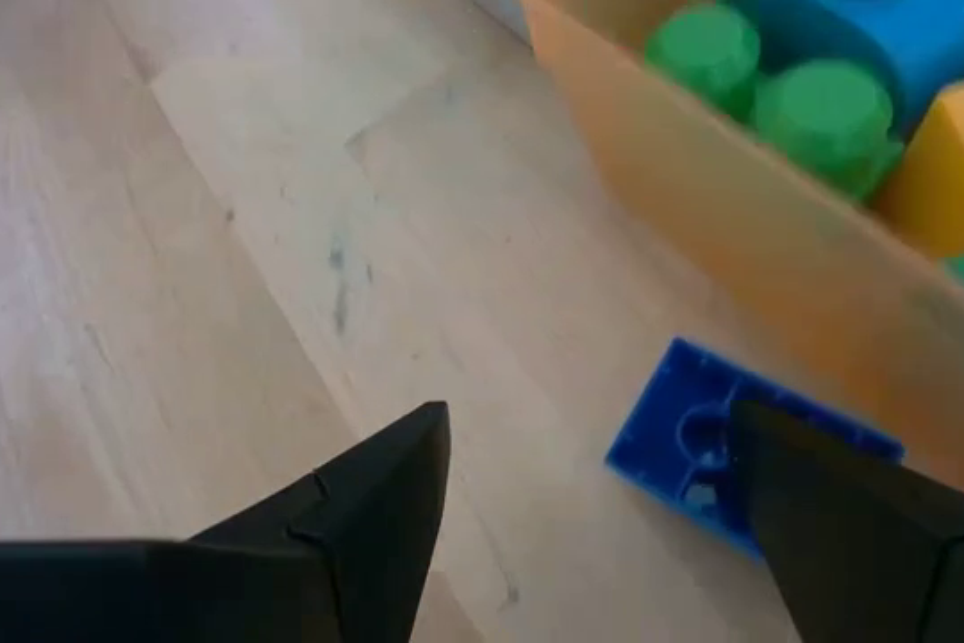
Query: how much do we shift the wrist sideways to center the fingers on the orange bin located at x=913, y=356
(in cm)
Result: Right by 5.1cm.
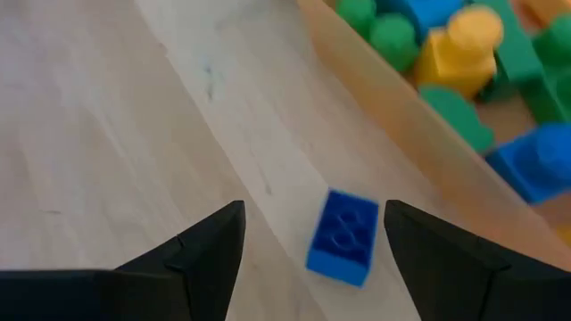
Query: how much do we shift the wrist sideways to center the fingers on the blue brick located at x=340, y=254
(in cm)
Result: Right by 1.7cm.
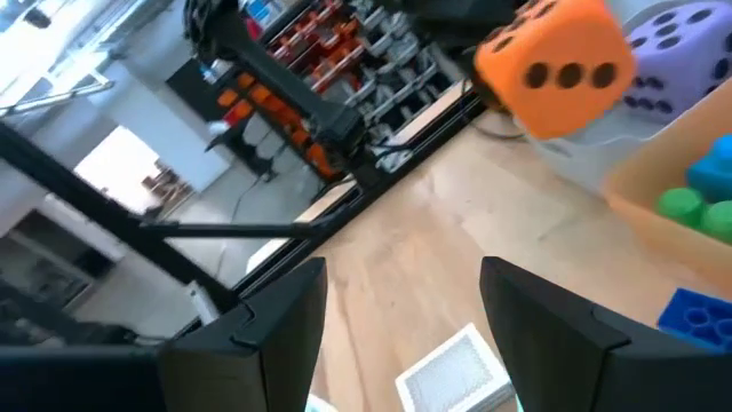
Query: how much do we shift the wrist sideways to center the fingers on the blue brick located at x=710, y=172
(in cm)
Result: Right by 23.7cm.
